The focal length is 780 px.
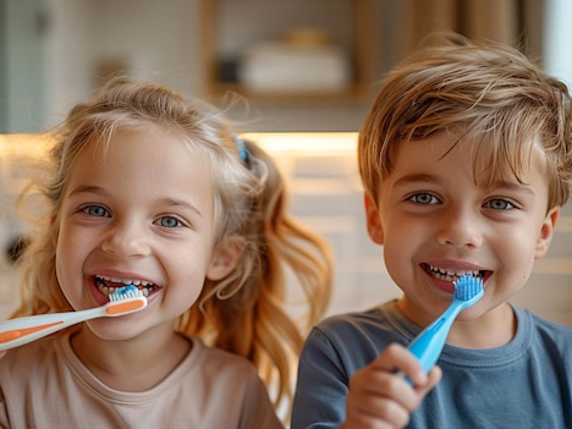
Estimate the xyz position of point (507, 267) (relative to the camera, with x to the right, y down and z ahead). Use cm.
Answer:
(21, 5, 75)

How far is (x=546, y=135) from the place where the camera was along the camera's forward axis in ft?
2.52

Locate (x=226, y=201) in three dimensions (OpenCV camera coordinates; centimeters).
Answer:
(-7, -2, 87)

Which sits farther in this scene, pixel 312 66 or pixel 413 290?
pixel 312 66

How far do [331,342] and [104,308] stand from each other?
0.79ft

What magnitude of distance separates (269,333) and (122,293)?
28cm

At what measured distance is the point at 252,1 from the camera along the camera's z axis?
148 centimetres

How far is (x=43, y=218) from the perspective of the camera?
0.91 metres

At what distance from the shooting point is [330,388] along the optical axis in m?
0.79

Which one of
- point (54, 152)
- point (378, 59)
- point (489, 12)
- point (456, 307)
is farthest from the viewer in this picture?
point (378, 59)

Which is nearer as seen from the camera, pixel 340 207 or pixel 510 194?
pixel 510 194

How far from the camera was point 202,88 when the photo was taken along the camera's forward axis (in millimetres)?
1487

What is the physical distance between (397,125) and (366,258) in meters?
0.48

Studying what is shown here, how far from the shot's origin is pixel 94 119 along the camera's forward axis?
823mm

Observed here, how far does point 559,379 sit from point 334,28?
2.80ft

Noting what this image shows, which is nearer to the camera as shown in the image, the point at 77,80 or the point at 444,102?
the point at 444,102

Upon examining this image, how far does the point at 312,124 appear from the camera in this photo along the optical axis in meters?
1.32

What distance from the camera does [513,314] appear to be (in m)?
0.87

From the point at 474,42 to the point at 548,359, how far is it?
1.48 ft

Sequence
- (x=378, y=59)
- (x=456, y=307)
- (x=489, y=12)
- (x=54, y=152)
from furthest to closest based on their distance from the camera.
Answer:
(x=378, y=59) > (x=489, y=12) > (x=54, y=152) > (x=456, y=307)

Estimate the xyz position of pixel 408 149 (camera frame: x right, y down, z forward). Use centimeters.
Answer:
(12, -6, 77)

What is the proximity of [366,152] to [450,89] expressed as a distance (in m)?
0.12

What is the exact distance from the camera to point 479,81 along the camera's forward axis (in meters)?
0.77
